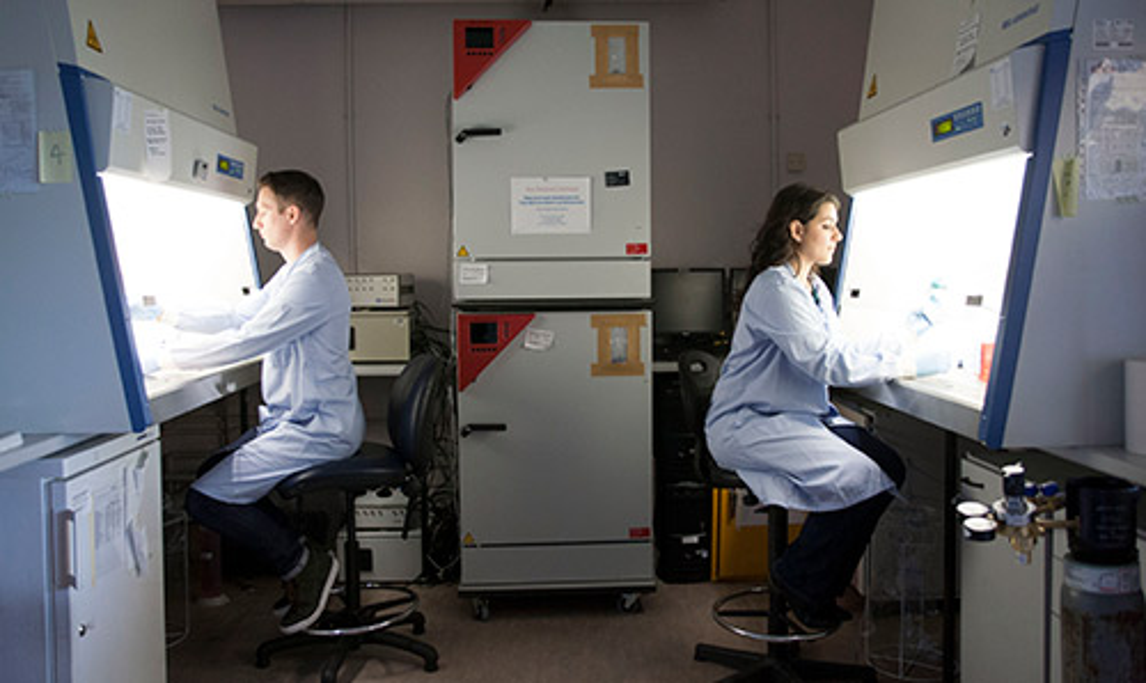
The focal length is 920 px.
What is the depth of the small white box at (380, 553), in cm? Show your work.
Edges: (338, 553), (422, 553)
Actual size ≈ 31.1 cm
Size in pixels = 422 - 338 = 84 px
Distance from the camera = focal length × actual size / size in pixels = 920 × 31.1 / 84 = 340.6 cm
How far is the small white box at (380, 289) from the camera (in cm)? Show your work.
Edges: (349, 290), (415, 290)
Actual size ≈ 25.3 cm
Size in pixels = 415 - 349 = 66 px
Distance from the camera = focal length × actual size / size in pixels = 920 × 25.3 / 66 = 352.7 cm
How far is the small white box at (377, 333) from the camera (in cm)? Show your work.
Edges: (350, 336), (412, 336)
Actual size ≈ 23.3 cm
Size in pixels = 412 - 350 = 62 px
Distance from the camera = focal length × actual size / size in pixels = 920 × 23.3 / 62 = 345.7 cm
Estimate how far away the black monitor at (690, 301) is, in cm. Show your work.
Edges: (653, 302), (727, 302)
Actual size ≈ 31.1 cm
Size in pixels = 727 - 653 = 74 px
Distance from the camera = focal length × actual size / size in pixels = 920 × 31.1 / 74 = 386.6 cm
